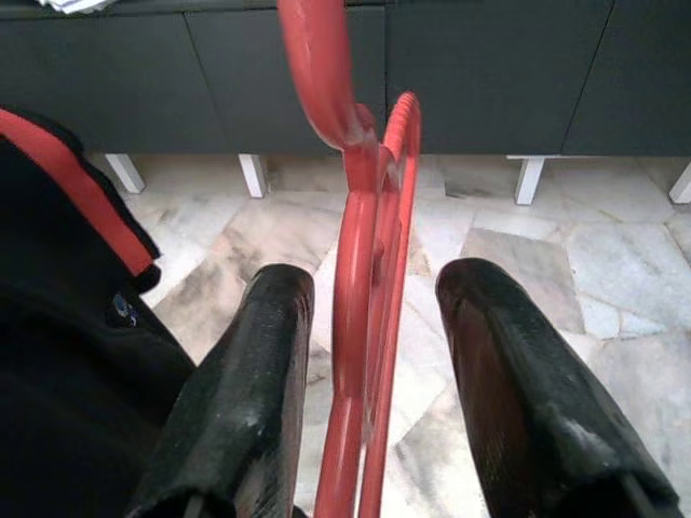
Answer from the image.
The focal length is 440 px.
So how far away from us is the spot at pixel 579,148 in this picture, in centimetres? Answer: 92.4 cm.
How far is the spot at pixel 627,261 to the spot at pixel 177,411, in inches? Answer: 45.7 in.
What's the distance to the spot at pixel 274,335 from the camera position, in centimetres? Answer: 7.9 cm.
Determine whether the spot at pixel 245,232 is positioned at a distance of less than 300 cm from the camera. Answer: Yes.
